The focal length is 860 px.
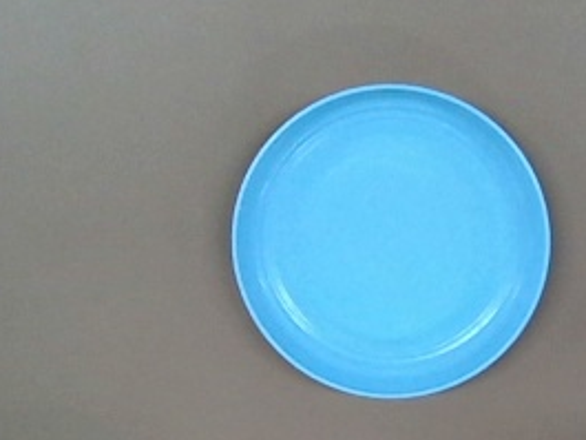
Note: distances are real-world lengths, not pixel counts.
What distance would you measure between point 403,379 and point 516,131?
0.18 m

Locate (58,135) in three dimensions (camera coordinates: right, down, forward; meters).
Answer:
(-0.149, -0.052, 0.581)

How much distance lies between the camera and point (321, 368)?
22.25 inches

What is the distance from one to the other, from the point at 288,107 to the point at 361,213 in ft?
0.27

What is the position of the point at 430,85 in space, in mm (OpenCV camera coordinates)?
(87, -83, 544)

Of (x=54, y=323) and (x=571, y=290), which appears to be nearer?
(x=571, y=290)

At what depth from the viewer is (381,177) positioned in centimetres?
55.2

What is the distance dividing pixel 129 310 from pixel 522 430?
0.28 metres

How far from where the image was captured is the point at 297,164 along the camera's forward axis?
555mm

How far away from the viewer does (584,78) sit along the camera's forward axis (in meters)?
0.53

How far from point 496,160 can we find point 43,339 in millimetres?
329

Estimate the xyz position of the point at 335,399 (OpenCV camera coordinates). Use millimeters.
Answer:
(29, 124, 582)

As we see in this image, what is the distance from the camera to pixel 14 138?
0.58 meters

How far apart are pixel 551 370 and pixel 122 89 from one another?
33.4cm

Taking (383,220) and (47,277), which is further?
(47,277)

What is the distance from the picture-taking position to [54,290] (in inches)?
23.51

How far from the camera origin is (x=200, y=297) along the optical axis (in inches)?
23.01

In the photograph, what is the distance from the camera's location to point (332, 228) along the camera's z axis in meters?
0.56

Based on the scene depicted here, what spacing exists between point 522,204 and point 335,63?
0.15m

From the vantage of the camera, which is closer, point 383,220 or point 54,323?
point 383,220

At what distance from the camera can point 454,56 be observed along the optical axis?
0.54 metres
